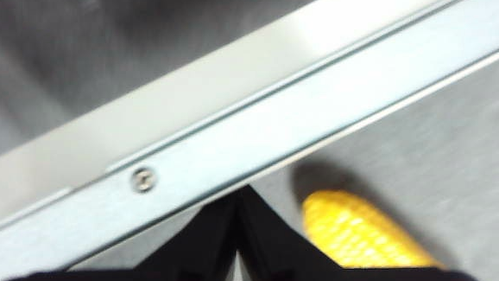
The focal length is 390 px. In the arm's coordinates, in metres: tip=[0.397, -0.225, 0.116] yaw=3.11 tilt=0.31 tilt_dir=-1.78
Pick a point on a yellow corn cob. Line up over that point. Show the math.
Yellow corn cob: at (347, 228)
Spot straight below the gripper: (228, 155)
Offset right in the picture ~ 0.059 m
Offset up in the picture ~ -0.033 m
Picture right, in the arm's axes = (cos(yaw), sin(yaw)) = (cos(3.11), sin(3.11)) = (-1.000, 0.032)
Picture up, in the arm's axes = (-sin(yaw), cos(yaw)) = (-0.032, -1.000)
Move = offset right * picture right + offset up * picture up = 0.059 * (-1.000, 0.032) + (-0.033) * (-0.032, -1.000) = (-0.058, 0.035) m
Target = tip + move = (0.397, -0.225) + (-0.058, 0.035) = (0.339, -0.190) m
Distance to move = sqrt((-0.058)**2 + 0.035**2) = 0.068 m
Lined up before moving (within 0.02 m)? 0.068 >= 0.02, so no
